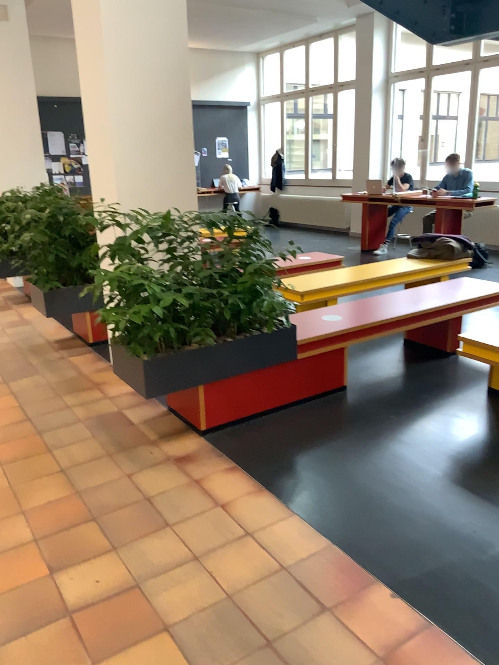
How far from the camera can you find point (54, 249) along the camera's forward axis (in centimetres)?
450

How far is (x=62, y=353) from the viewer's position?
4.48 metres

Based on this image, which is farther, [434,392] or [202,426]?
[434,392]

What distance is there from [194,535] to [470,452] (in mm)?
1513

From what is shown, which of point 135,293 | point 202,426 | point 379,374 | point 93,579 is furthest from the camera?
point 379,374

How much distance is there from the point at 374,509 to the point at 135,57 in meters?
2.95

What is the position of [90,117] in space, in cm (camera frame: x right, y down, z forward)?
(-103, -137, 363)

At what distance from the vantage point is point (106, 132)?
11.8ft

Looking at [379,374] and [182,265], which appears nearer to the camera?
[182,265]

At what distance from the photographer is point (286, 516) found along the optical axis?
2.41 m

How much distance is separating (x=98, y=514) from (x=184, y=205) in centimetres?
222

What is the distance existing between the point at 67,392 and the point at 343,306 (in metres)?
2.01

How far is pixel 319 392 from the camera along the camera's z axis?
143 inches

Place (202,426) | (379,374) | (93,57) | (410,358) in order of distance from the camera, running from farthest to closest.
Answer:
(410,358) > (379,374) > (93,57) > (202,426)

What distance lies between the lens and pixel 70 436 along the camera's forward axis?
125 inches

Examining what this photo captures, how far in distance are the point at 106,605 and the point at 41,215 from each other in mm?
3315

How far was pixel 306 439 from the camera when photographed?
10.1ft

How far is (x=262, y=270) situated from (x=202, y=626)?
6.01ft

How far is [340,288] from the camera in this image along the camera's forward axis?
4.55 meters

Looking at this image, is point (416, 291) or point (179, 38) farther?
point (416, 291)

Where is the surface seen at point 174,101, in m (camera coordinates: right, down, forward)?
(-0.49, -1.46, 3.62)

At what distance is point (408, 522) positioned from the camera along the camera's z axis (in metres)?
2.36

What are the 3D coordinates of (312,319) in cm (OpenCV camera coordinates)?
(42, -4, 367)
